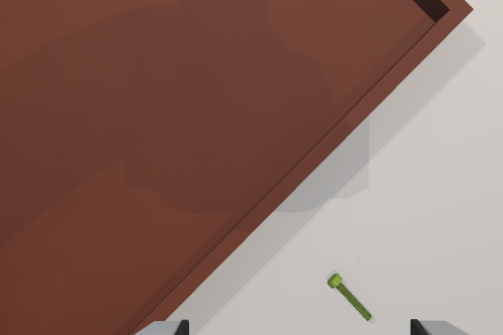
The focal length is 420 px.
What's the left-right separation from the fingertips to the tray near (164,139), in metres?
0.066 to the left
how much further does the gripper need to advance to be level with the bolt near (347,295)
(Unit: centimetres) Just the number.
9.9
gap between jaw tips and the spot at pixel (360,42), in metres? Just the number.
0.150
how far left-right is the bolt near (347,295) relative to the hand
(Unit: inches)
1.2 to the right
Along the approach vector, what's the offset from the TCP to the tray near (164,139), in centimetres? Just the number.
10.9
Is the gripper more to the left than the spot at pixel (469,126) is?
yes
